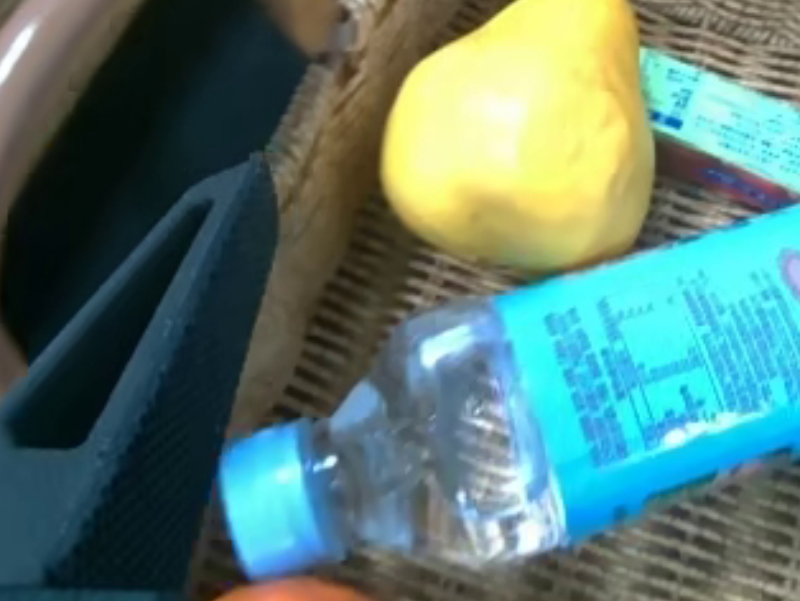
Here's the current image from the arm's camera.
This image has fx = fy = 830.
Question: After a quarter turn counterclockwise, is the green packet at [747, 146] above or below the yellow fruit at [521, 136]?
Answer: above

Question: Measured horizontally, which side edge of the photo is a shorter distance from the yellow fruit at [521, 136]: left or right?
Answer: right

